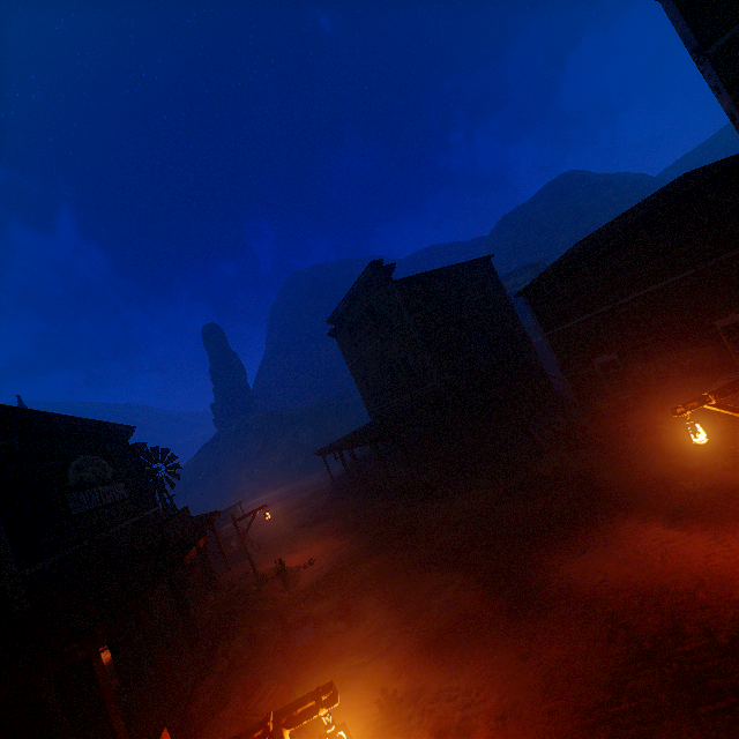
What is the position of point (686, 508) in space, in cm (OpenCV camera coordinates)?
(755, 332, 880)

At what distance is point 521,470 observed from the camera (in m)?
16.4

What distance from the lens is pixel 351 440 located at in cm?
2412

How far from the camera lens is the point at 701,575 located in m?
6.76

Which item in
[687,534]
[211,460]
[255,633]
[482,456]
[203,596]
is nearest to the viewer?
[687,534]

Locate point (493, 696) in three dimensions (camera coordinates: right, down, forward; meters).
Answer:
(2.08, 5.49, 6.20)

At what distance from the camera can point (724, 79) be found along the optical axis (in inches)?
296

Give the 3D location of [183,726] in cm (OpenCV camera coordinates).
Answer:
(-398, 762, 788)

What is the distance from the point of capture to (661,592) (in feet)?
22.2

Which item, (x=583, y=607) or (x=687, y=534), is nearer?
(x=583, y=607)

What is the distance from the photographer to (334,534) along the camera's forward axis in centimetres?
1941

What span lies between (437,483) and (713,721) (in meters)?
13.3

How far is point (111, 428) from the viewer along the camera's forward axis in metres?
14.7

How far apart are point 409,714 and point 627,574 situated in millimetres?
5083

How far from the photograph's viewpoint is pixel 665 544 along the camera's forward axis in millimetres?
7922

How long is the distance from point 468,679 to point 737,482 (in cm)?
798

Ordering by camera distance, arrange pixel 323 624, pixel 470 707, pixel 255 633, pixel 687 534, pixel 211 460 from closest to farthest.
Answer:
pixel 470 707
pixel 687 534
pixel 323 624
pixel 255 633
pixel 211 460

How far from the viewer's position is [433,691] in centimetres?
687

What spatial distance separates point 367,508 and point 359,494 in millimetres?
4208

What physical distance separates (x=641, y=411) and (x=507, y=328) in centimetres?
1237

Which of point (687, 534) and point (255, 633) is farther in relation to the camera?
point (255, 633)

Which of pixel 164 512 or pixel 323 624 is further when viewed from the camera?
pixel 164 512

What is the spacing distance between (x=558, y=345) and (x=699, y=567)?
10.2m
